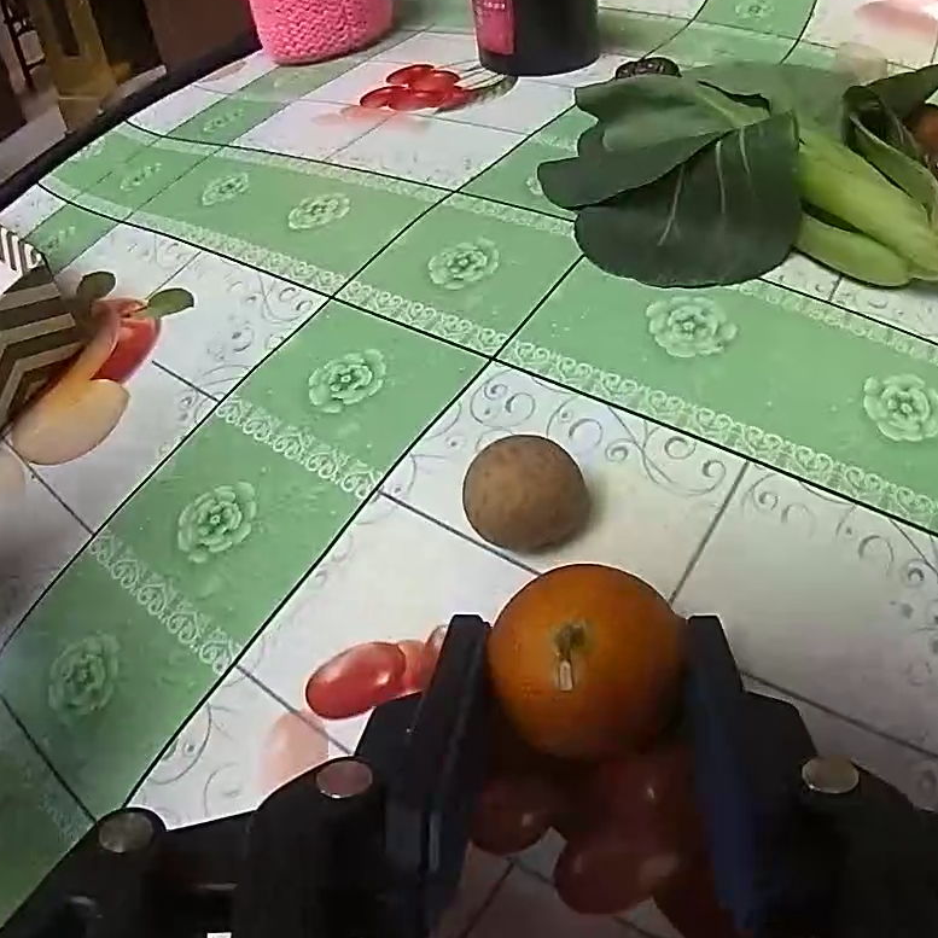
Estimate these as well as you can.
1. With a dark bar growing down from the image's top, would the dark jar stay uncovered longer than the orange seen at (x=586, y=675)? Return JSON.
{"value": "no"}
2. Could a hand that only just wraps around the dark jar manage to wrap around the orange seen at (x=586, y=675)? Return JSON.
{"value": "yes"}
